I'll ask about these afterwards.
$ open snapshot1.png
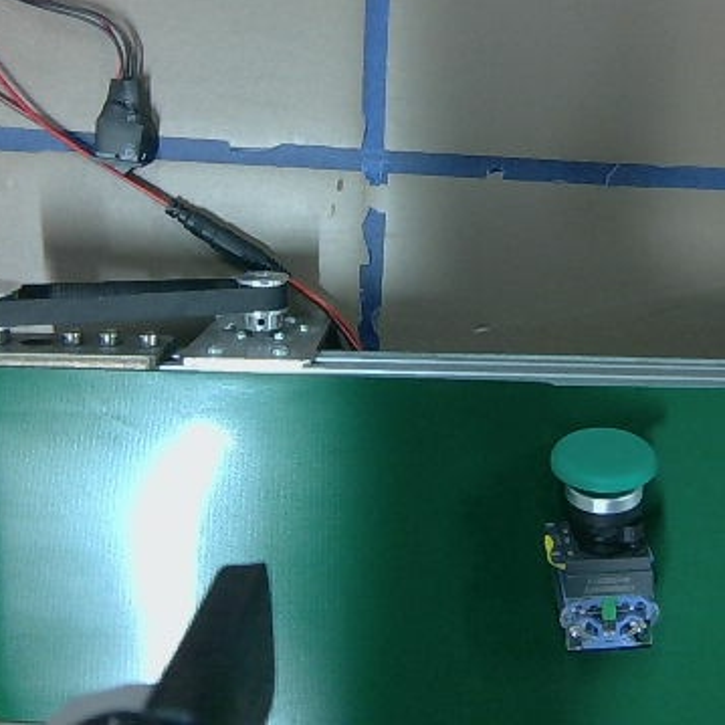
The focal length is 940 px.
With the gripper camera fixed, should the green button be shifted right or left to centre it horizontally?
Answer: Left.
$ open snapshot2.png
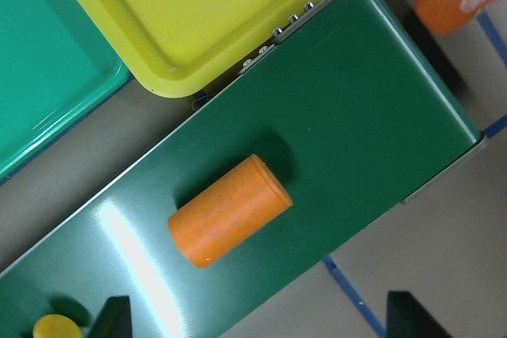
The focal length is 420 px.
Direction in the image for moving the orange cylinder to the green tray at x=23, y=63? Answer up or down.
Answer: Up.
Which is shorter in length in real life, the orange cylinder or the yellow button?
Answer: The yellow button.
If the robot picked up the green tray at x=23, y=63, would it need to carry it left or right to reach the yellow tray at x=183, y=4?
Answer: Right.
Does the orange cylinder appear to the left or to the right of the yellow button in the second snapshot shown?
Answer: Right.
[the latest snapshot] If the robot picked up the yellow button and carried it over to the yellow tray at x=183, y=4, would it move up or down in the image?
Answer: Up.
